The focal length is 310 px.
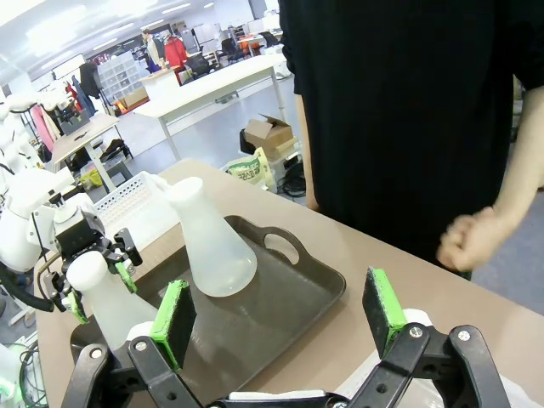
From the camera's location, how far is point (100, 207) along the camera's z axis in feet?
2.28

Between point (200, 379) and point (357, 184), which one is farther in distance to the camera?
point (357, 184)

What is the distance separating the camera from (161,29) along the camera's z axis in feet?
15.92

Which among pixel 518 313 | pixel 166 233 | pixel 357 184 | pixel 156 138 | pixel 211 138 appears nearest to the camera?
pixel 518 313

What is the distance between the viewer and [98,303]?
0.957 feet

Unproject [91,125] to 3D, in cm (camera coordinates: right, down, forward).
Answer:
(-162.5, -76.6, 236.3)

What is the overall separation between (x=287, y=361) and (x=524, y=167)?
0.40m

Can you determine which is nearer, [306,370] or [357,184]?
[306,370]

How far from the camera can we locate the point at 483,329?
0.948 feet

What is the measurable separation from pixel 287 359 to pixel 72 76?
166.17 inches

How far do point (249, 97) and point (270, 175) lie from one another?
2.87 m

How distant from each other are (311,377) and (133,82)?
19.929 feet

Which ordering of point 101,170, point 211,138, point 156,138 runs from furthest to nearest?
point 156,138 > point 211,138 > point 101,170

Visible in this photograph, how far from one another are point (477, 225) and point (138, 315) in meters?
0.44

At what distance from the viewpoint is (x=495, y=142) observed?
342 mm

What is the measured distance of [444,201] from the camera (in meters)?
0.41

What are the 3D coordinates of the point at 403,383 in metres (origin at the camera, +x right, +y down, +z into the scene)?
(0.034, 0.045, 0.067)

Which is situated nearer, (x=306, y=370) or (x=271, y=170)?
(x=306, y=370)

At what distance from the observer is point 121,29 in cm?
442.4

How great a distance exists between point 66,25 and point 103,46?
0.87m

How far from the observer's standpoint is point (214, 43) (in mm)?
5396

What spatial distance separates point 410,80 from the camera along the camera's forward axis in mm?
329

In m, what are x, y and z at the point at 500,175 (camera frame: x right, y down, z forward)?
(0.345, -0.053, 0.376)
